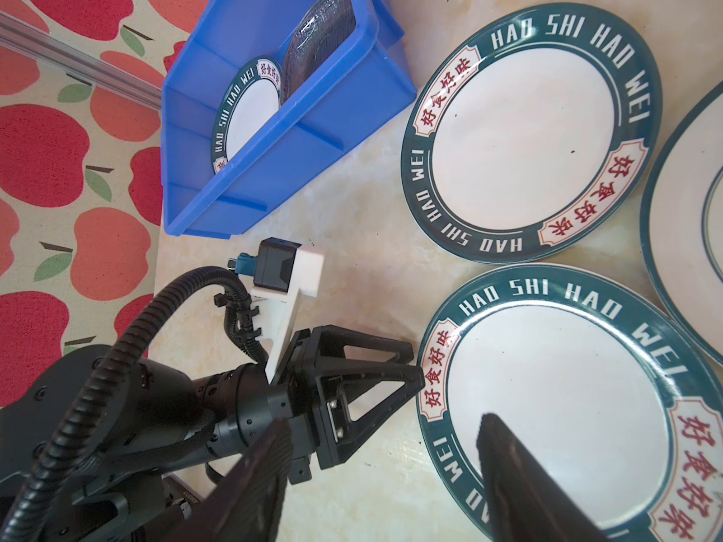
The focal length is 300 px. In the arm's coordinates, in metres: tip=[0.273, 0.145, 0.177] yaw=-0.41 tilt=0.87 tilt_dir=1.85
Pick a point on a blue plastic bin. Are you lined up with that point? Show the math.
Blue plastic bin: at (359, 89)
Going straight down, the gripper lands at: (513, 364)
Offset right in the image ≈ -0.099 m
Offset up in the image ≈ 0.217 m
Image right, in the arm's axes = (cos(yaw), sin(yaw)) = (cos(-0.41), sin(-0.41)) = (0.917, -0.399)
Image up, in the arm's axes = (-sin(yaw), cos(yaw)) = (0.399, 0.917)
Move = offset right * image right + offset up * image up = -0.099 * (0.917, -0.399) + 0.217 * (0.399, 0.917) = (-0.004, 0.238) m
Goal = tip + move = (0.273, 0.145) + (-0.004, 0.238) = (0.269, 0.383) m
Distance to move = sqrt((-0.004)^2 + 0.238^2) = 0.238 m
Lined up (within 0.02 m)? 0.238 >= 0.02, so no
